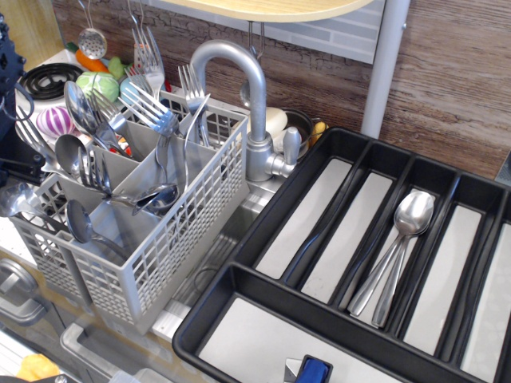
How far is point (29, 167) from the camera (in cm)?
39.2
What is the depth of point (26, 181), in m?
0.392
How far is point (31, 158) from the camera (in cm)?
37.7
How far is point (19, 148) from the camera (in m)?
0.379
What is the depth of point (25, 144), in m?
0.383
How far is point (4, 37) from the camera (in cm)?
30.2
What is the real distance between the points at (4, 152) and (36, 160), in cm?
2.3
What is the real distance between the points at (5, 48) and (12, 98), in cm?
7.2
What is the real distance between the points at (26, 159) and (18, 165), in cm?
2.0
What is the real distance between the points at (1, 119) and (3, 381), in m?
0.199
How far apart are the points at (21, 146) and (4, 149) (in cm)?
1.2
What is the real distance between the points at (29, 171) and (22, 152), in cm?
1.9
